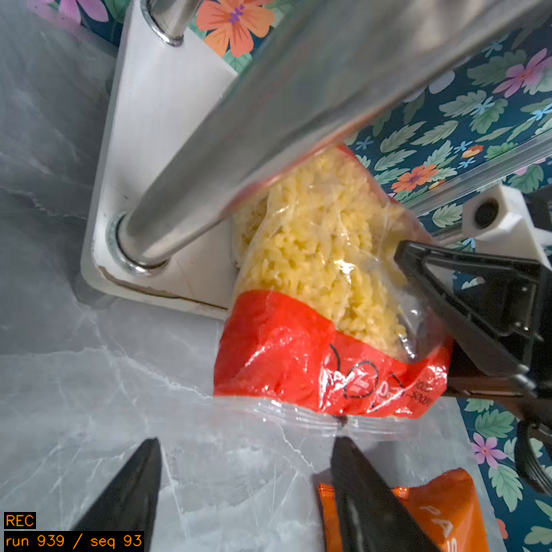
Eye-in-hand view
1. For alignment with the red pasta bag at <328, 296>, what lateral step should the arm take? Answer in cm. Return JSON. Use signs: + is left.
{"left_cm": -3.5}
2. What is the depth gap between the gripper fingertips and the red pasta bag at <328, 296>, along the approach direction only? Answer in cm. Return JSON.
{"value_cm": 6.4}
